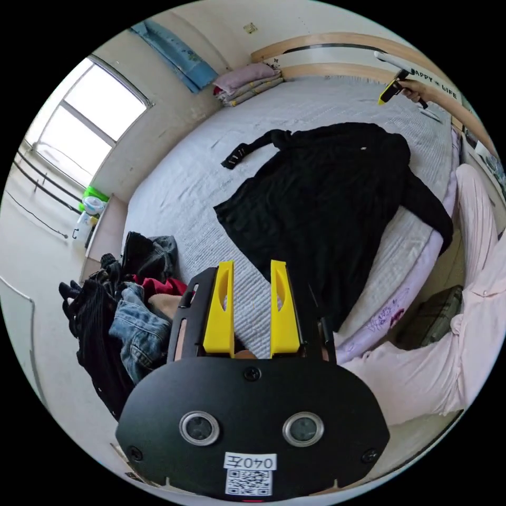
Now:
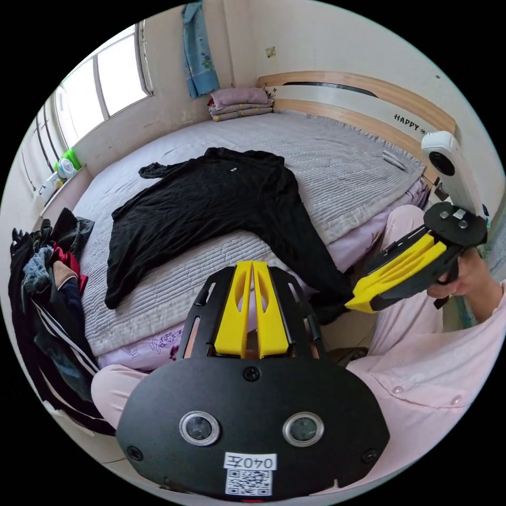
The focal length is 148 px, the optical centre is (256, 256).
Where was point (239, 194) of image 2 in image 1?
[368, 168]
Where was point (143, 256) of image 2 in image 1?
[319, 246]
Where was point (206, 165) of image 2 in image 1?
[295, 143]
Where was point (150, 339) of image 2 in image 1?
[367, 321]
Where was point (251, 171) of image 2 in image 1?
[355, 144]
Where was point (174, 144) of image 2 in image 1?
[210, 138]
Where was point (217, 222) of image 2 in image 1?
[373, 197]
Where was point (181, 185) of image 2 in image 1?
[290, 167]
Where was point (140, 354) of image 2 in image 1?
[358, 342]
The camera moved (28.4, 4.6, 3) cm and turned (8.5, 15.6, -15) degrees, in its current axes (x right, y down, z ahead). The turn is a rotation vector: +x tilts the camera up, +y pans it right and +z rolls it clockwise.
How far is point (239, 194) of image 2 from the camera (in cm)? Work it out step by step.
In image 1: (368, 168)
Lens distortion: too large to triangulate
Depth ≈ 34.4 cm
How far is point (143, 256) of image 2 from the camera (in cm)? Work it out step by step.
In image 1: (319, 246)
Lens distortion: too large to triangulate
Depth ≈ 26.4 cm
